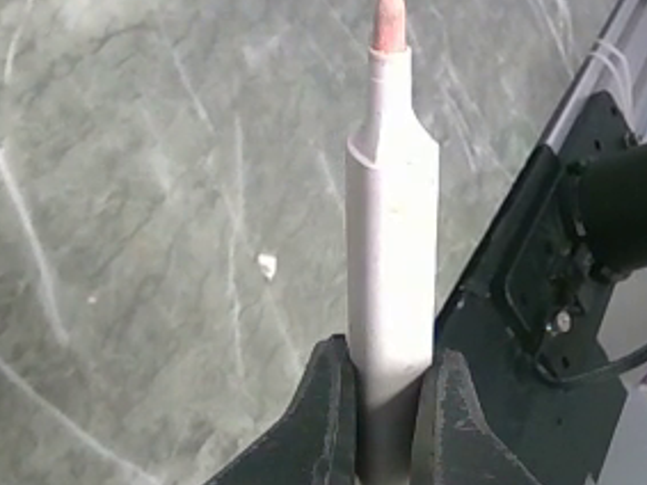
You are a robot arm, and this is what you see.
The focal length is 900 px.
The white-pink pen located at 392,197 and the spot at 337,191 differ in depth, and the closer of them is the white-pink pen located at 392,197.
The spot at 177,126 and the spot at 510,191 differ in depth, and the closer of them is the spot at 177,126.
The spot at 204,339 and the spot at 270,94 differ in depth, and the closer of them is the spot at 204,339.
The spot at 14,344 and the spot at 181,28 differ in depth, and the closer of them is the spot at 14,344.
